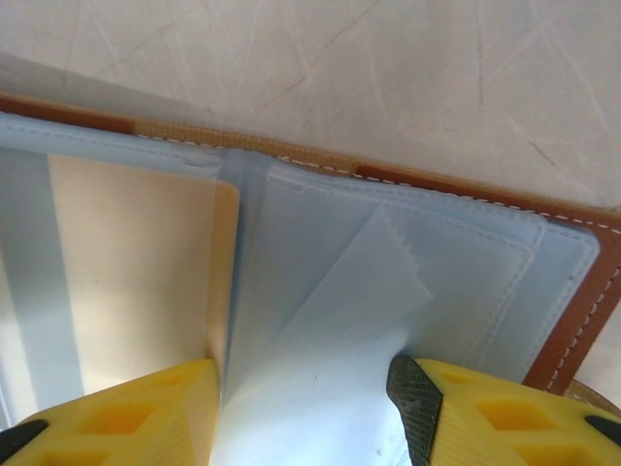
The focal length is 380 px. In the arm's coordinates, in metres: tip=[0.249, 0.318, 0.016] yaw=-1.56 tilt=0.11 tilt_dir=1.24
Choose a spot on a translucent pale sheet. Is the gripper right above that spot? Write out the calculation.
Translucent pale sheet: pixel (330, 330)
Spot straight below the gripper: (312, 378)
Error right in the picture ≈ 0.004 m
Error up in the picture ≈ 0.018 m
Picture right, in the arm's axes = (cos(yaw), sin(yaw)) = (cos(-1.56), sin(-1.56)) = (0.011, -1.000)
Picture up, in the arm's axes = (-sin(yaw), cos(yaw)) = (1.000, 0.011)
Move = error right × picture right + error up × picture up = 0.004 × (0.011, -1.000) + 0.018 × (1.000, 0.011) = (0.018, -0.004) m
New position = tip + move = (0.249, 0.318) + (0.018, -0.004) = (0.267, 0.314) m
Length of the move = √(0.018² + (-0.004)²) = 0.018 m
Lined up (within 0.02 m)? 0.018 < 0.02, so yes
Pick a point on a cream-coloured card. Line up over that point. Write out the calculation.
Cream-coloured card: pixel (126, 262)
Spot straight below the gripper: (312, 378)
Error right in the picture ≈ -0.039 m
Error up in the picture ≈ 0.033 m
Picture right, in the arm's axes = (cos(yaw), sin(yaw)) = (cos(-1.56), sin(-1.56)) = (0.011, -1.000)
Picture up, in the arm's axes = (-sin(yaw), cos(yaw)) = (1.000, 0.011)
Move = error right × picture right + error up × picture up = -0.039 × (0.011, -1.000) + 0.033 × (1.000, 0.011) = (0.033, 0.039) m
New position = tip + move = (0.249, 0.318) + (0.033, 0.039) = (0.282, 0.357) m
Length of the move = √(0.033² + 0.039²) = 0.051 m
Lined up before moving (within 0.02 m)? 0.051 ≥ 0.02, so no
